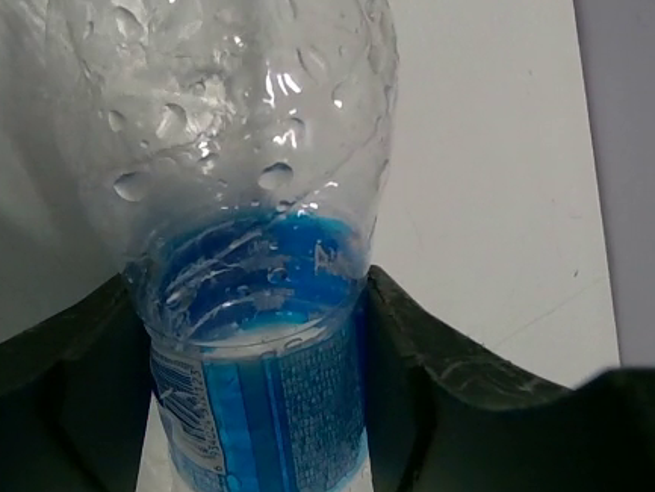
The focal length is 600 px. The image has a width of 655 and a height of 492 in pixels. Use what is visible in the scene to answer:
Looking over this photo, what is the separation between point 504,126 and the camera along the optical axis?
22.0 centimetres

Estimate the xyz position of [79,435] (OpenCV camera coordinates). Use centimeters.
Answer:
(-3.0, 2.3, 7.0)

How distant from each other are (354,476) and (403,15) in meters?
0.127

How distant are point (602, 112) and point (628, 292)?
120 mm

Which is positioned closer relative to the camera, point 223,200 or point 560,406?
point 560,406

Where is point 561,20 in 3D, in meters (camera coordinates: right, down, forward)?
(0.085, -0.083, 0.218)

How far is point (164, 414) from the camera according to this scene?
0.390 feet

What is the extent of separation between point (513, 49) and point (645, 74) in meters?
0.056

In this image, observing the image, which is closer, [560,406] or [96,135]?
[560,406]

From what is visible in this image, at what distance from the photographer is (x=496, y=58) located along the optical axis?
20.4 centimetres

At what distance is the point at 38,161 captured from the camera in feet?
0.404

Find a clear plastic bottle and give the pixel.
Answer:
(239, 294)

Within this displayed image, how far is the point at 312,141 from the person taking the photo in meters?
0.117

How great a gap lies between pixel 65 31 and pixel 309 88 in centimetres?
5.0

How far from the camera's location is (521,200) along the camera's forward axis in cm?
24.5

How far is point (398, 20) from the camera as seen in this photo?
17.1 cm

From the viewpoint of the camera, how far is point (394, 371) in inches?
3.22
